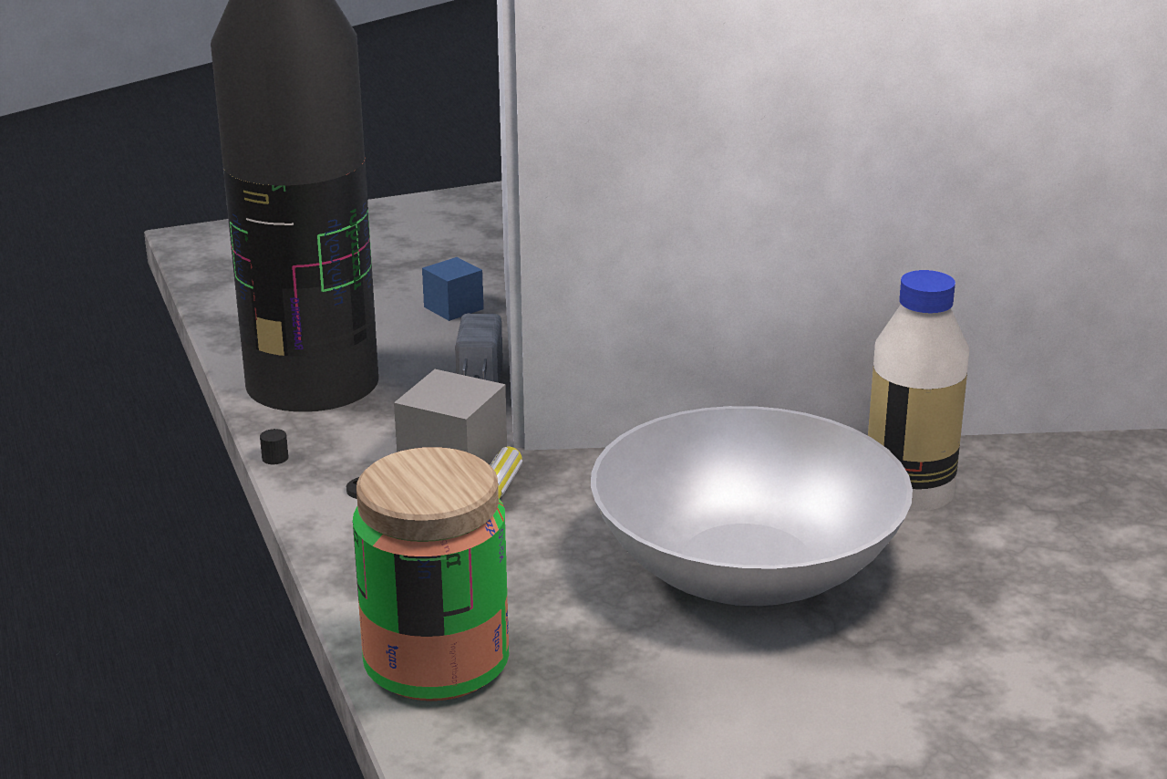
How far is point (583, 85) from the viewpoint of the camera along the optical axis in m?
1.016

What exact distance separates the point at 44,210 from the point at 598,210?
92.40 inches

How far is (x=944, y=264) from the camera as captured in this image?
3.545 feet

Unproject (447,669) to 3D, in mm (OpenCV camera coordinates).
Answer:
(-66, 136, 882)

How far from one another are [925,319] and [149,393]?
174.8 centimetres

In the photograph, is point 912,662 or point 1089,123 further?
point 1089,123

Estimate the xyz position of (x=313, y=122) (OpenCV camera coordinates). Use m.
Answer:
(-0.161, -0.159, 1.083)

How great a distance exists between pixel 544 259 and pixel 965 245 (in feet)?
0.820

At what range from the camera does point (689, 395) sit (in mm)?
1111

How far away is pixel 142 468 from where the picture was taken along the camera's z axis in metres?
2.375

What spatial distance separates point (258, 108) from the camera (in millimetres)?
1075

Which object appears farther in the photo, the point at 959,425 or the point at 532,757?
the point at 959,425

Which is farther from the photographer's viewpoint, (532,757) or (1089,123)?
(1089,123)

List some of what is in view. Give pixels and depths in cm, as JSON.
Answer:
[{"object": "block", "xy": [452, 288], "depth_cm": 127.9}, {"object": "bottle", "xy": [922, 387], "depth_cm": 101.7}]

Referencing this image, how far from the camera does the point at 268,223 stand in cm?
110.9

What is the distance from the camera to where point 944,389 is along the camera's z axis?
1.020 meters

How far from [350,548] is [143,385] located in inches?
64.71

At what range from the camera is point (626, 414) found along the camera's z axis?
3.655 ft
